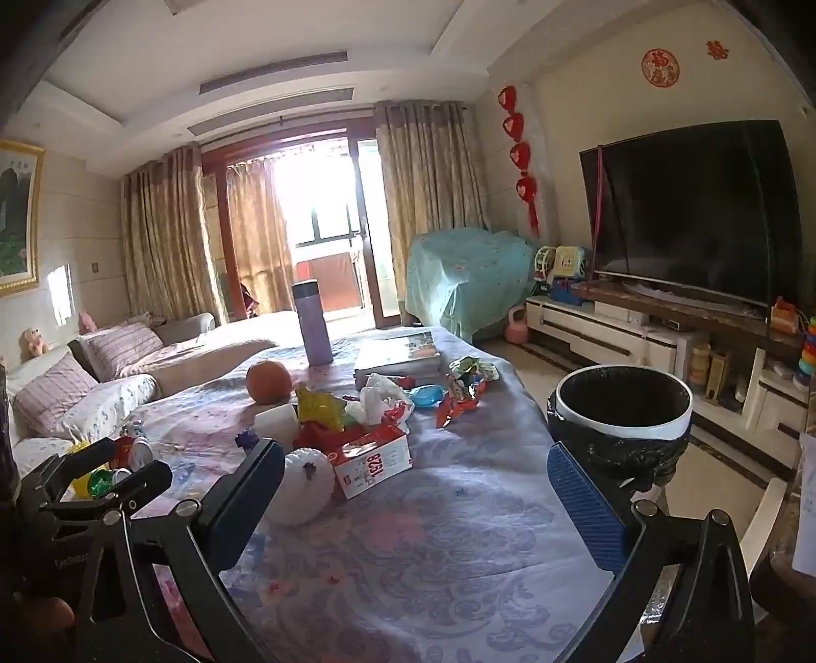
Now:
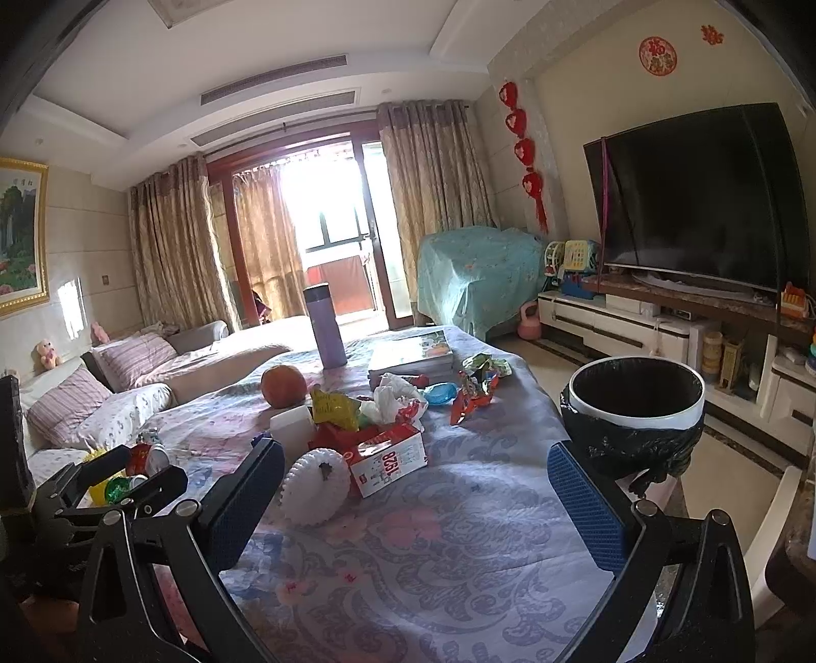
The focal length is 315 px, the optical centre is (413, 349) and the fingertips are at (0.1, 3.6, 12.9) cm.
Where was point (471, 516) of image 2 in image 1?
[455, 520]
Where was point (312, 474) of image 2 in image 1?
[296, 474]
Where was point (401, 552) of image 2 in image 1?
[385, 555]
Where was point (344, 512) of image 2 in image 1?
[327, 513]
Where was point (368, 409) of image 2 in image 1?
[354, 409]
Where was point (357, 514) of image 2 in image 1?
[340, 516]
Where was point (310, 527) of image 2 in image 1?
[293, 527]
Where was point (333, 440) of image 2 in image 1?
[318, 440]
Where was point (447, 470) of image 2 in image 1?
[432, 474]
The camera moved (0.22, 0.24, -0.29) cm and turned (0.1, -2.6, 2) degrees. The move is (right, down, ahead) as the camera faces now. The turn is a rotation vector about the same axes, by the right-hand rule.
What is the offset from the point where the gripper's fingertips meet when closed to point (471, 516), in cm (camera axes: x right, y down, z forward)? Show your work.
Match in image 1: (455, 520)
Lens distortion: too large to triangulate
Depth ~ 23.8 cm
Right of the camera ~ 5.0 cm
Down from the camera ~ 14.2 cm
Offset = (right, down, depth) - fingertips = (5.0, 14.2, 23.8) - (0.1, 3.6, 12.9) = (4.9, 10.6, 10.9) cm
Would the fingertips close on that exact spot? no
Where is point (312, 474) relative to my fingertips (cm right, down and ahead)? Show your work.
Match in image 1: (296, 474)
Lens distortion: too large to triangulate
Depth ~ 24.1 cm
Right of the camera ~ -8.5 cm
Down from the camera ~ 10.6 cm
Offset = (right, down, depth) - fingertips = (-8.5, 10.6, 24.1) - (0.1, 3.6, 12.9) = (-8.6, 7.0, 11.2) cm
Would the fingertips close on that exact spot? no
